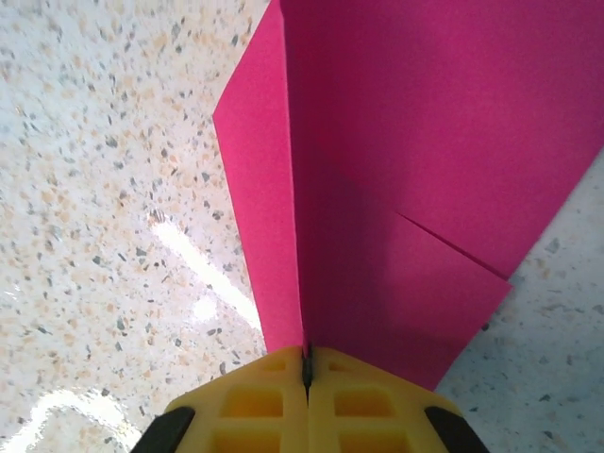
> The spot at [370, 170] is how far from the camera? Round it.
roughly 0.10 m
> Relative to the camera, is the spot at [39, 230] farther off than the spot at [436, 147]? Answer yes or no.
yes
> How far does the spot at [463, 267] lie from the point of view of this shot? Round it.
roughly 0.09 m
> which of the spot at [49, 276] and the spot at [363, 32] does the camera see from farther away
the spot at [49, 276]
> Tell me how far into the scene the spot at [282, 204] sits, measured from the camera. Round it.
roughly 0.11 m
> Distance from the spot at [463, 267] to the spot at [49, 276]? Round it.
roughly 0.14 m
